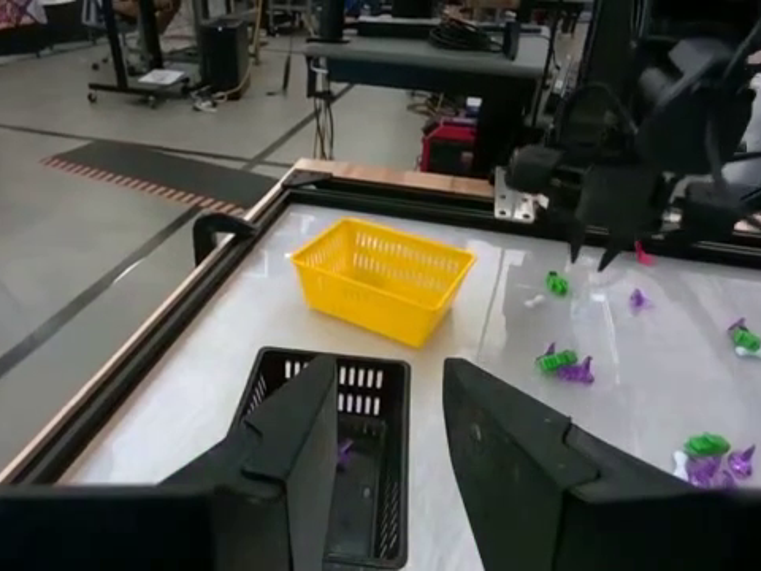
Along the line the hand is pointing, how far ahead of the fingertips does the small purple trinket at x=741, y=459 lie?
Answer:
21.2 centimeters
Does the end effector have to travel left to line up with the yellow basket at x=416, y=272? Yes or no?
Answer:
no
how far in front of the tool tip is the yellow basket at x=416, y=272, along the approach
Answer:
41.5 centimeters
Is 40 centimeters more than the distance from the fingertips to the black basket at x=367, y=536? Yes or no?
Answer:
yes
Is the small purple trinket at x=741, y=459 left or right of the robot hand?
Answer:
right
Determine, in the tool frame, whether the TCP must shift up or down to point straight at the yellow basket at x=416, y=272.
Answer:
down
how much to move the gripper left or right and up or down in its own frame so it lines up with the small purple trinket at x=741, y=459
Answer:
right 27.8 centimeters, down 18.7 centimeters
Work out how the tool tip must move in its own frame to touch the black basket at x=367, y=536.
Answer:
right 0.3 centimeters, down 19.7 centimeters, forward 15.0 centimeters
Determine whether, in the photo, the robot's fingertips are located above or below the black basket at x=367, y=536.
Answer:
above
